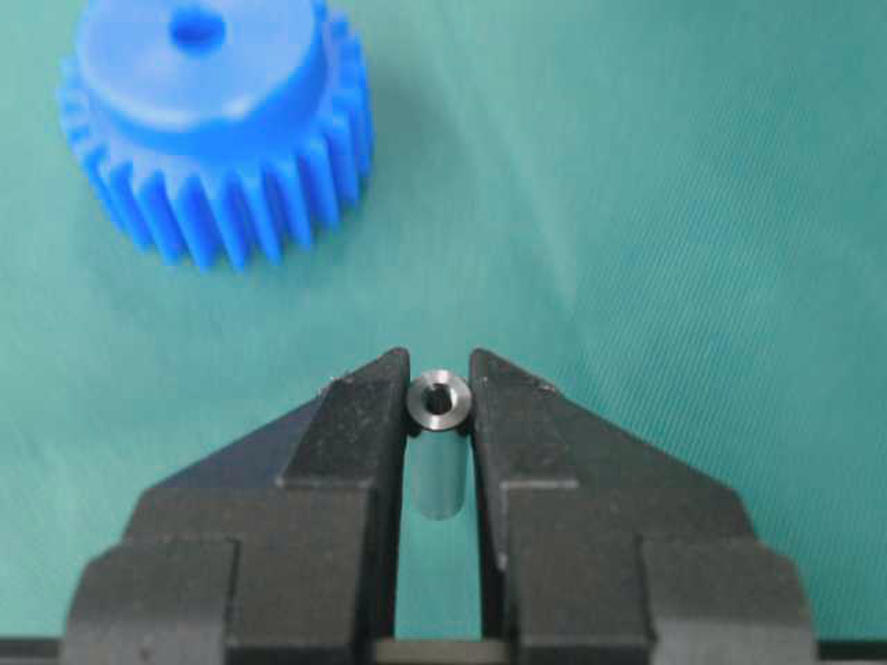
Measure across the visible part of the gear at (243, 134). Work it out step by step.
Real size: about 7.8 cm
Edges: (65, 134), (372, 134)
Size in pixels = 372 - 65 = 307 px
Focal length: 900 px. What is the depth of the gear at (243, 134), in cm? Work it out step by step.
Depth = focal length * real size / size in pixels = 900 * 7.8 / 307 = 22.9 cm
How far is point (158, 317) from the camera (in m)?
0.23
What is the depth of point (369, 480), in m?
0.10
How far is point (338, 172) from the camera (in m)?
0.24
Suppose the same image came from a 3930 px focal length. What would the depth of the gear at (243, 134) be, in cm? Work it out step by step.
Depth = focal length * real size / size in pixels = 3930 * 7.8 / 307 = 99.9 cm
